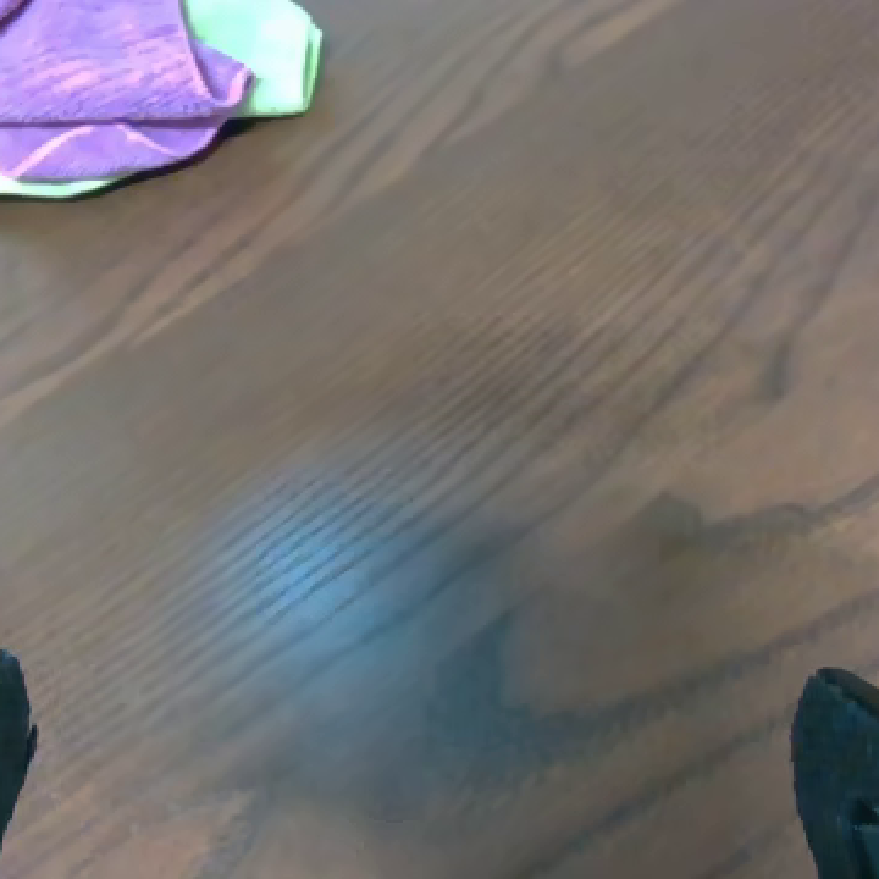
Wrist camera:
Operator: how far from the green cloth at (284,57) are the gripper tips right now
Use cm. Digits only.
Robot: 35.7
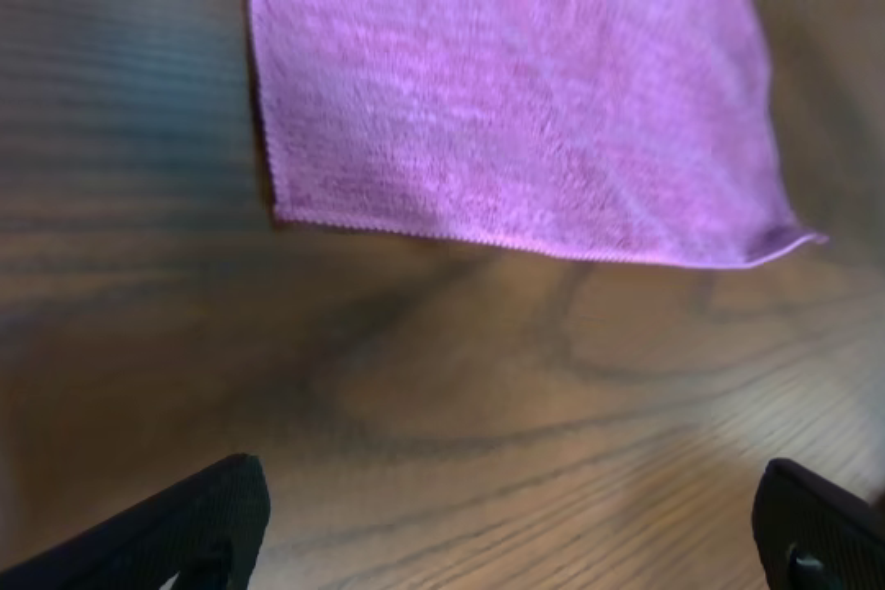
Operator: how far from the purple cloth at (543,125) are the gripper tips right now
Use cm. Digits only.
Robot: 15.4
